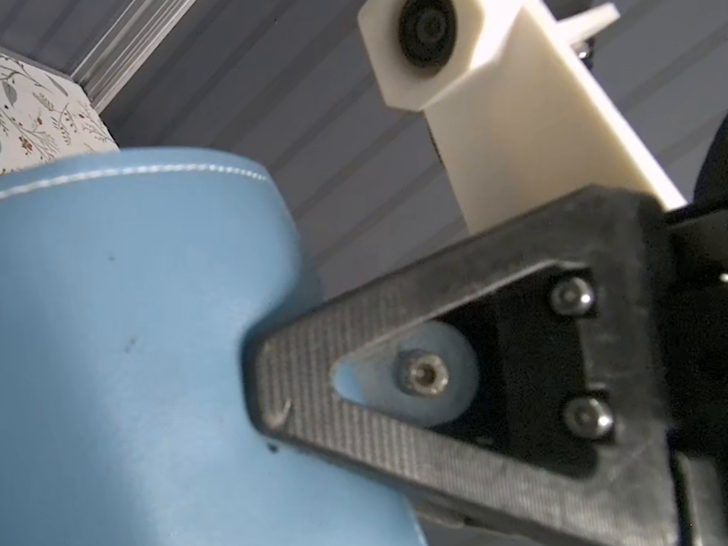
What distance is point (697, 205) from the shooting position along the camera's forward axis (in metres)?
0.127

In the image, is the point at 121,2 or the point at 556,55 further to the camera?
the point at 121,2

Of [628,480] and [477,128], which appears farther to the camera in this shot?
[477,128]

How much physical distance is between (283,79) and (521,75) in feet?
1.690

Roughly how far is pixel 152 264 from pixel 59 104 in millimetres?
556

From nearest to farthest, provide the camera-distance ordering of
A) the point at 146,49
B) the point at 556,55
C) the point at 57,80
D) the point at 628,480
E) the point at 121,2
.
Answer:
the point at 628,480
the point at 556,55
the point at 57,80
the point at 121,2
the point at 146,49

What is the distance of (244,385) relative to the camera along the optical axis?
81 mm

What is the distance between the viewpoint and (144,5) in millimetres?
617

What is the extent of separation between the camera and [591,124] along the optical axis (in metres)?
0.143

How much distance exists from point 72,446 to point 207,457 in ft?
0.063

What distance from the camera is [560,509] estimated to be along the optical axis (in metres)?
0.100

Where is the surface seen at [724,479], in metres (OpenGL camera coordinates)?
(0.060, -0.035, -0.110)

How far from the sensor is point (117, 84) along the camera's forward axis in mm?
650

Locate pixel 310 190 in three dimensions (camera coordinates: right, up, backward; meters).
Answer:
(-0.065, 0.085, -0.622)

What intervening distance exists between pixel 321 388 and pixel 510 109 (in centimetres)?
9.5

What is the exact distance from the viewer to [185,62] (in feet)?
2.094

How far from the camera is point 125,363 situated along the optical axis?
6.7 centimetres

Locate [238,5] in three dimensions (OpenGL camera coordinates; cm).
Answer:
(-14.6, 28.2, -62.6)

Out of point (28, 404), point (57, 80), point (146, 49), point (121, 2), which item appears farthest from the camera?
point (146, 49)

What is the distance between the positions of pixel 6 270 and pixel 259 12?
628 mm

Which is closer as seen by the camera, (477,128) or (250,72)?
(477,128)

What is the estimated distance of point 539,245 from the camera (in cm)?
10.8
